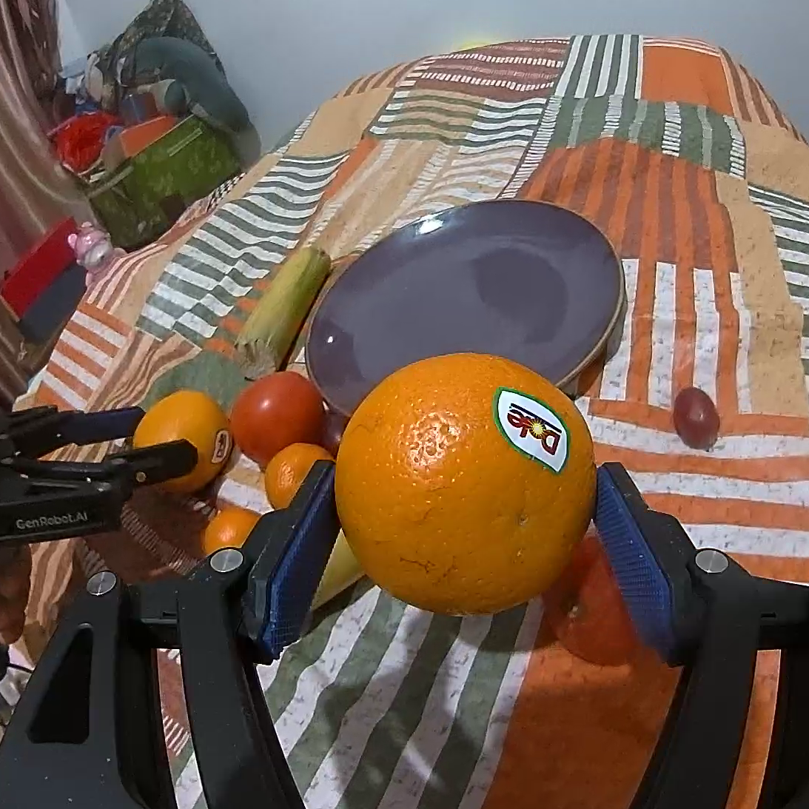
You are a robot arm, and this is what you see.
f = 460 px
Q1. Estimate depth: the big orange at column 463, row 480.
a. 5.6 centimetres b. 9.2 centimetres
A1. b.

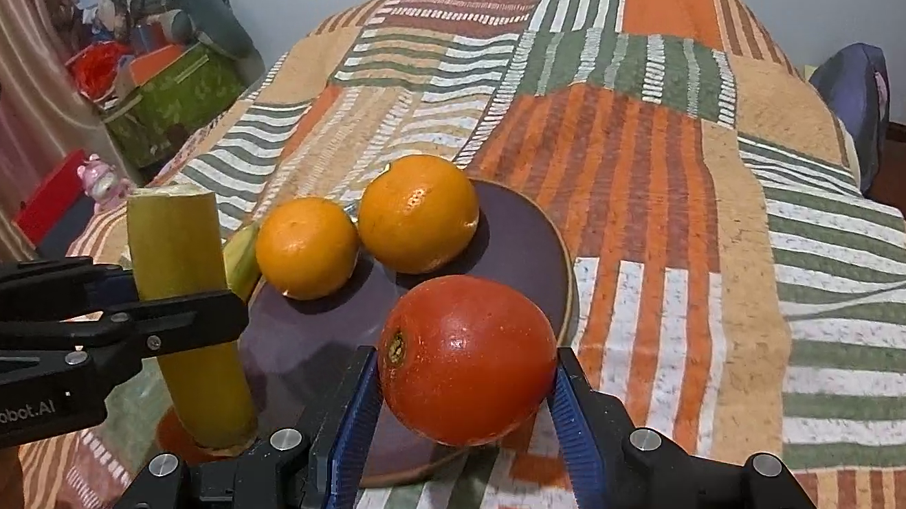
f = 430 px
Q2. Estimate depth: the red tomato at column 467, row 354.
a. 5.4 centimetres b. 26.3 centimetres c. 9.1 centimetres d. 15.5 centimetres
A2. c.

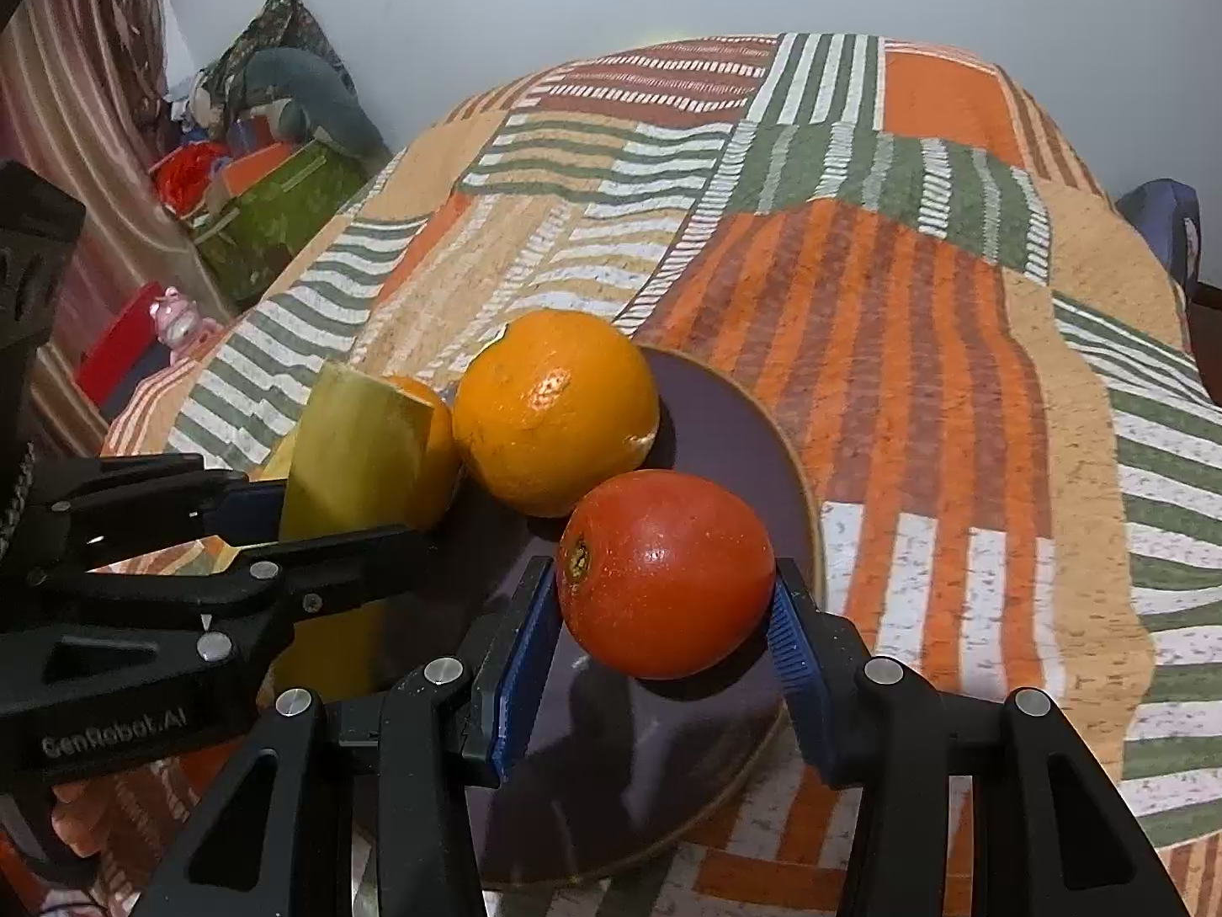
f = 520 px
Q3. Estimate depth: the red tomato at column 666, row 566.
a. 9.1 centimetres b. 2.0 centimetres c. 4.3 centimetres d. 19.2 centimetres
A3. a.

